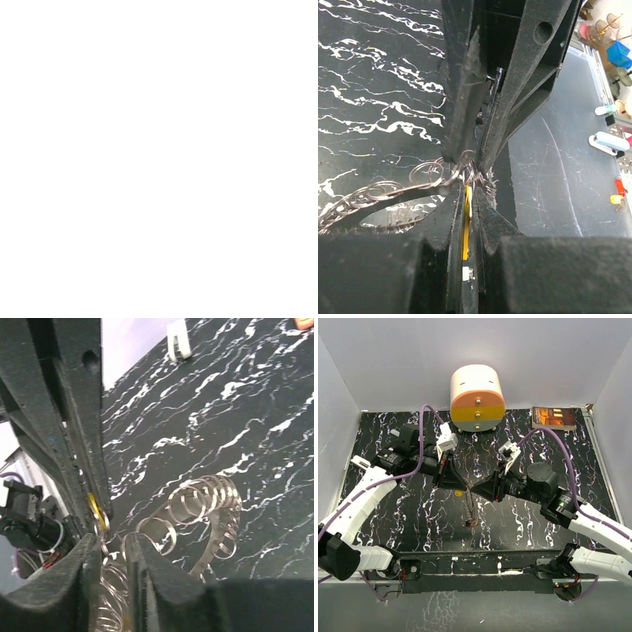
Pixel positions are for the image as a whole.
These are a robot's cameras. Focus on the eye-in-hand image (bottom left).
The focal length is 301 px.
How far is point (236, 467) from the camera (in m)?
0.444
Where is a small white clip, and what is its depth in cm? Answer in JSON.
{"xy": [179, 341], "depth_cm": 60.5}
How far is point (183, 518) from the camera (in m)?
0.445
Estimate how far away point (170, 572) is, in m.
0.094
